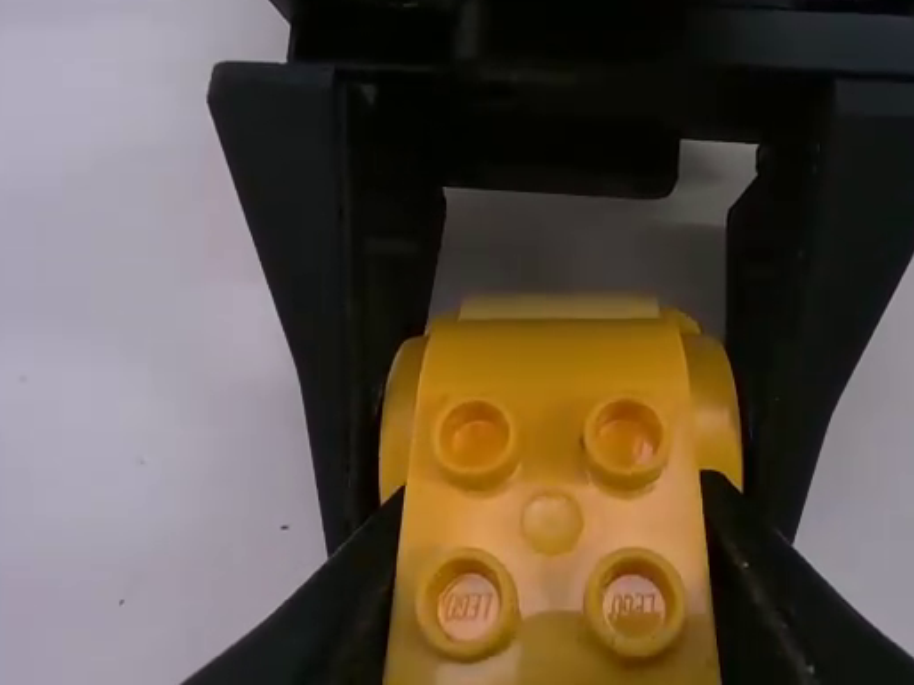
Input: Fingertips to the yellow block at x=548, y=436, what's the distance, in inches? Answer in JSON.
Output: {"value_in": 0.8}
